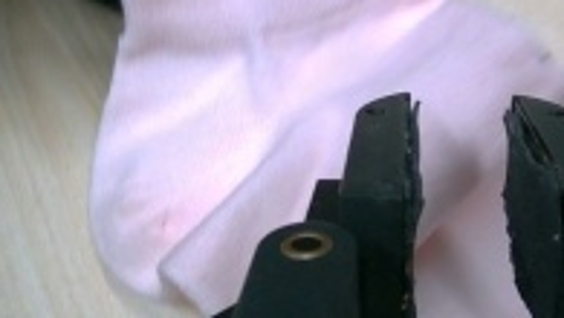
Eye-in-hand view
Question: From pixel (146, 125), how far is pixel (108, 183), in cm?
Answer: 1.5 cm

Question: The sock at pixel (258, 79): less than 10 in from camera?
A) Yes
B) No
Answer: A

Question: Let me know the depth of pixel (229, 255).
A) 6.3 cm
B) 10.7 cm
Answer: B

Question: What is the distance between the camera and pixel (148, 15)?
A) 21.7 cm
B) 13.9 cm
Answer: B

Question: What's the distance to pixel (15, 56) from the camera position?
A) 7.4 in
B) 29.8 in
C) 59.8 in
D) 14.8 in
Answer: A

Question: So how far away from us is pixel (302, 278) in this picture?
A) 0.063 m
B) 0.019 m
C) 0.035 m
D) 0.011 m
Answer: A

